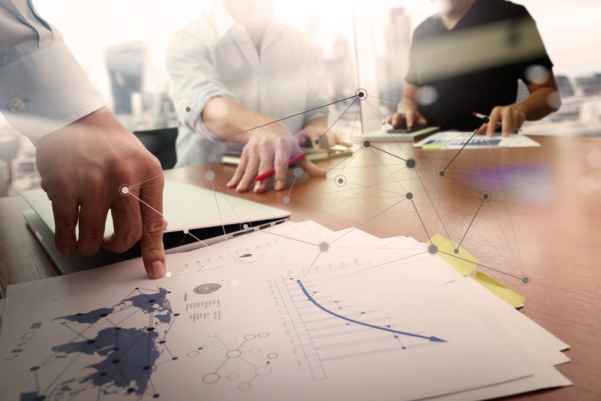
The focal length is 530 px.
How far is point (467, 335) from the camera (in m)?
0.46
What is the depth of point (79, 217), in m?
0.59
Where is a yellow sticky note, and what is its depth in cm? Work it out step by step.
Position in the image: (499, 290)
Endpoints: (473, 275), (521, 303)
Size in the image = √((521 − 473)² + (303 − 275)²) = 56 px
Real size ≈ 5.6 cm
Depth = focal length × real size ÷ size in the image = 530 × 5.6 ÷ 56 = 53.0 cm
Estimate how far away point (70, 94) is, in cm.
63.7
